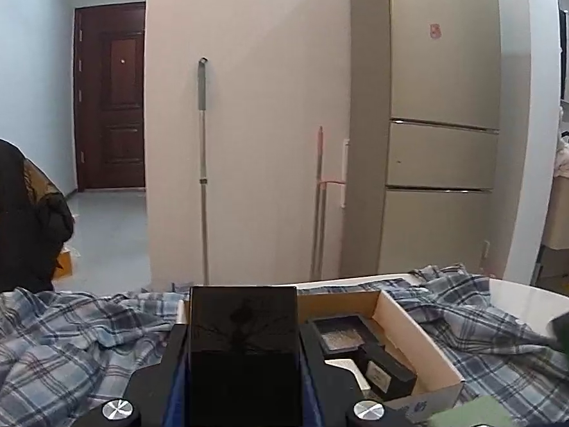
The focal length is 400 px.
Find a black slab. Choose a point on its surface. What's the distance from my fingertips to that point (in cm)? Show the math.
Where the fingertips would meet: at (241, 336), depth ~ 13.1 cm
Black slab: at (242, 358), depth ~ 10.1 cm
Ahead = object depth - fingertip depth = 10.1 - 13.1 = -3.0 cm
Right of the fingertips ~ 0.0 cm
Down from the fingertips ~ -0.2 cm
Straight-line distance = sqrt(ahead**2 + right**2 + down**2) = sqrt((-3.0)**2 + 0.0**2 + (-0.2)**2) = 3.0 cm
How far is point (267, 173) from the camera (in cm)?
179.2
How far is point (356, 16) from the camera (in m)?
1.511
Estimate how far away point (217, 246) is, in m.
1.873
